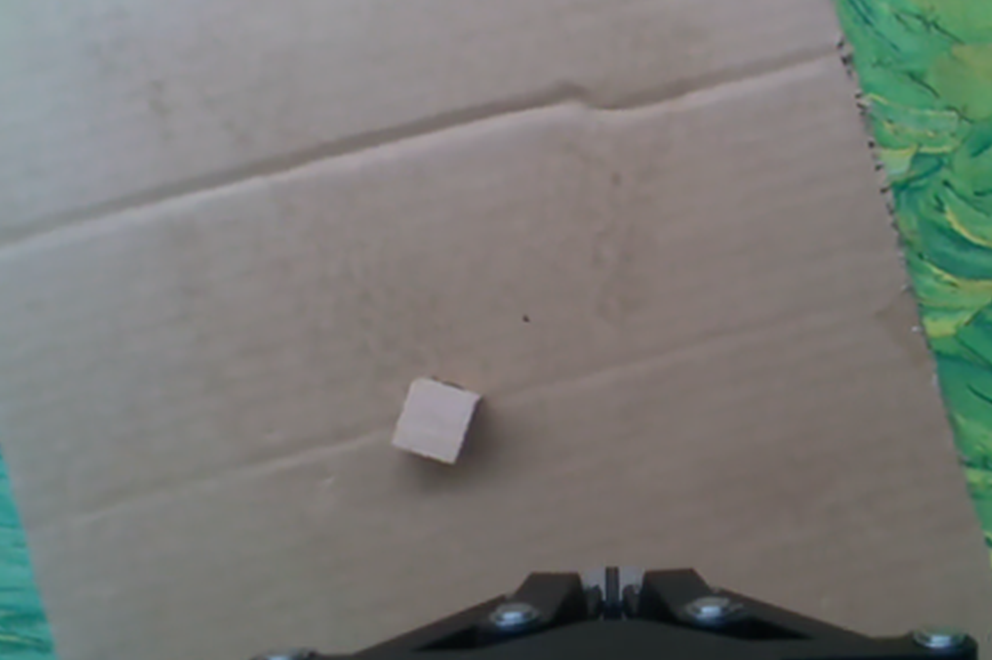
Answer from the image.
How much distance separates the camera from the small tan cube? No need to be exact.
30 cm

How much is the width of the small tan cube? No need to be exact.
2 cm

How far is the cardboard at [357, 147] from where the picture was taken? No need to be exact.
32 cm

